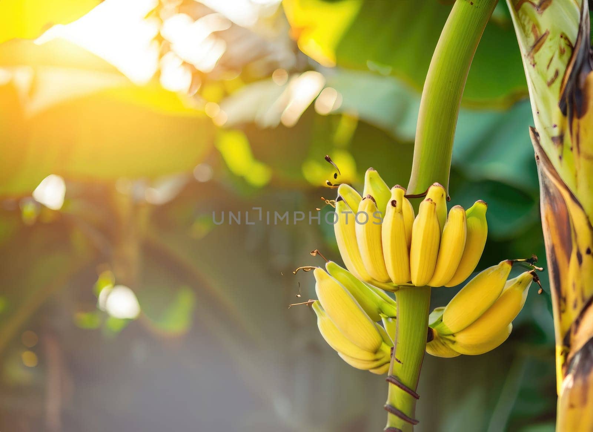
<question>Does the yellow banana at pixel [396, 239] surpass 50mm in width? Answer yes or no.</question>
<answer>No.</answer>
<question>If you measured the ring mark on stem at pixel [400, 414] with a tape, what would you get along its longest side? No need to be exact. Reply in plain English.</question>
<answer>46mm or so.</answer>
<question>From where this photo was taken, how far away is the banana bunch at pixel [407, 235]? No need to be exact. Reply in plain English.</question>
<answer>About 688mm.</answer>
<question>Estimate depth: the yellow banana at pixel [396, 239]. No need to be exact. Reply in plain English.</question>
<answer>669mm from the camera.</answer>
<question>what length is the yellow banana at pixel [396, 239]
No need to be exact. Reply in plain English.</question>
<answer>I'd guess 113mm.</answer>
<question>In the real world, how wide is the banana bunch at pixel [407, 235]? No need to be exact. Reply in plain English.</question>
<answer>Something like 181mm.</answer>
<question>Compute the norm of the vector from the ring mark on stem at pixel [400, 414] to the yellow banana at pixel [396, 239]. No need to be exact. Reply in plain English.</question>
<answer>Estimated: 209mm.</answer>
